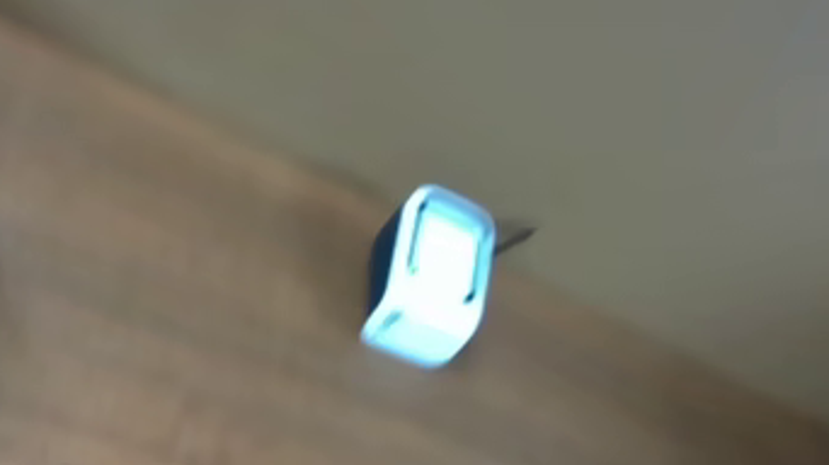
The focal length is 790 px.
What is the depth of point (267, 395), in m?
0.58
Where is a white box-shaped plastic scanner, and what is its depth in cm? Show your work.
Position in the image: (430, 267)
Edges: (413, 361), (444, 190)
Apparent size = √((444 - 413)² + (361 - 190)²) = 174 px
Real size ≈ 14.9 cm
Depth = focal length × real size / apparent size = 790 × 14.9 / 174 = 67.6 cm
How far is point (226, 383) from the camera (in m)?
0.57
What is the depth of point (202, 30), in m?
0.66
